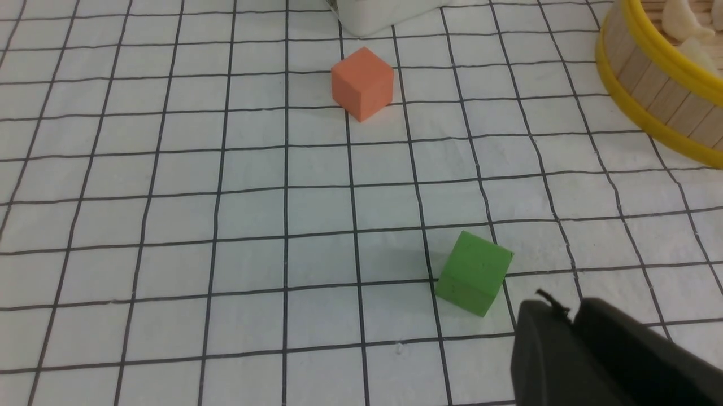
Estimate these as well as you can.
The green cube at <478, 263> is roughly 3 cm across.
